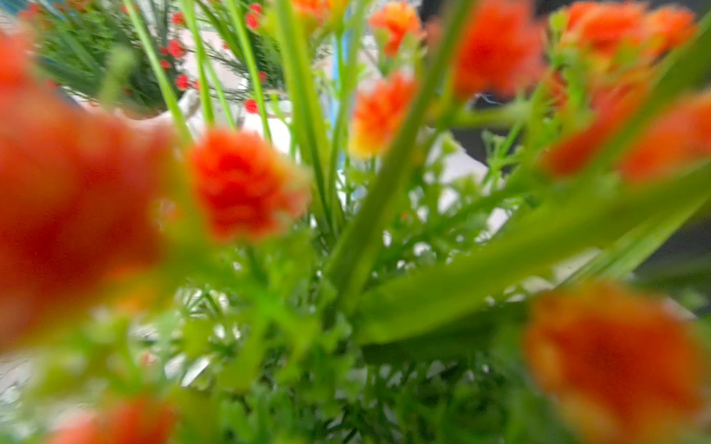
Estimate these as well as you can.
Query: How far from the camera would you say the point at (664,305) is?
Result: Maybe 34mm.
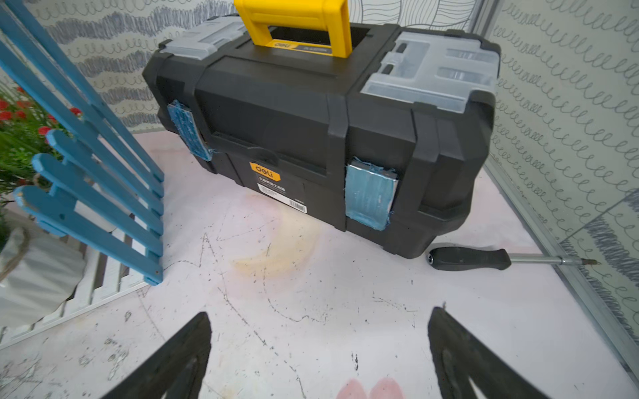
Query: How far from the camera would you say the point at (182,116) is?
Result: Maybe 284mm.
